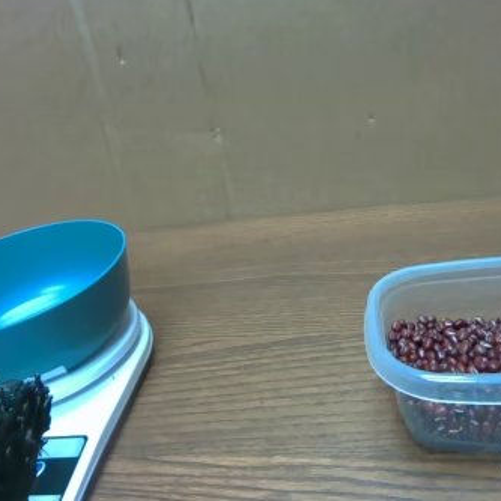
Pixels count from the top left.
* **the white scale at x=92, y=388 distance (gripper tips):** 30 cm
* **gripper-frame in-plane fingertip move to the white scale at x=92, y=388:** left 14 cm / down 18 cm
